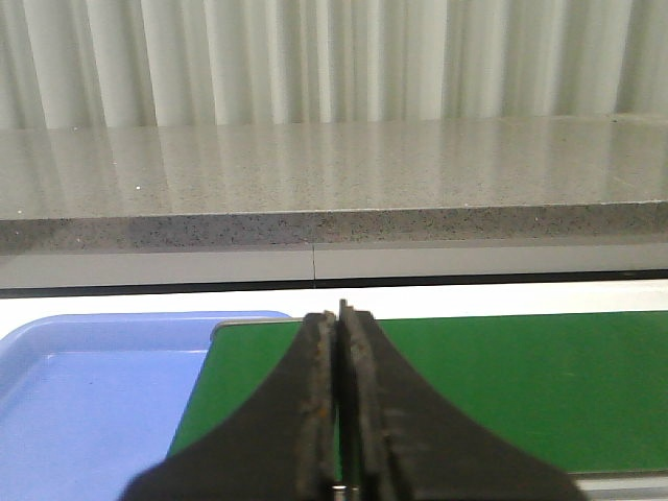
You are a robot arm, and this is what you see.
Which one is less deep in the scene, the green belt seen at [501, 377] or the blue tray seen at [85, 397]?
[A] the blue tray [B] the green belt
[B] the green belt

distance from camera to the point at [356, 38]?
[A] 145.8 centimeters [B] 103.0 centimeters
[B] 103.0 centimeters

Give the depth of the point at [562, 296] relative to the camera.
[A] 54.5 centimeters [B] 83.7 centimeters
[A] 54.5 centimeters

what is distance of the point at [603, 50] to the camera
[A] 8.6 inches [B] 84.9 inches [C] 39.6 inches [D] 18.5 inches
[C] 39.6 inches

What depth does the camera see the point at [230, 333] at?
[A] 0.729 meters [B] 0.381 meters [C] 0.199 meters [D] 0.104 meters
[B] 0.381 meters

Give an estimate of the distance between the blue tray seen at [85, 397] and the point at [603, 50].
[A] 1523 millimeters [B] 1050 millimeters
[B] 1050 millimeters

